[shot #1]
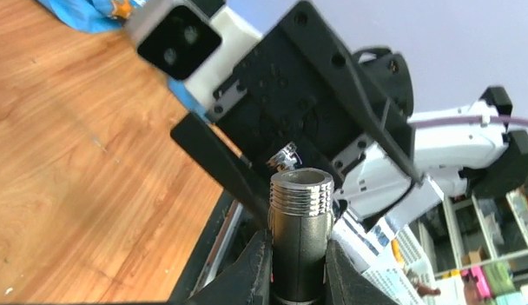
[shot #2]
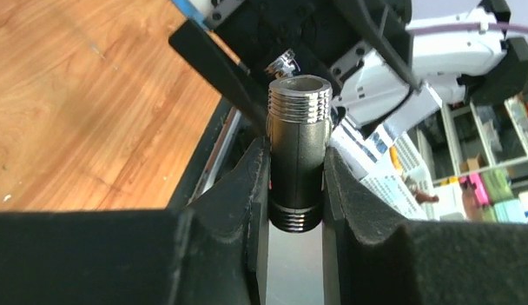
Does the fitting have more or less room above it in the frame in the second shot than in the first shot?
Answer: less
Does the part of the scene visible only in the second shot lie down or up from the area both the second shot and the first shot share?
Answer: down
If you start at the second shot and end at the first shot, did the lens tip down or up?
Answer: up
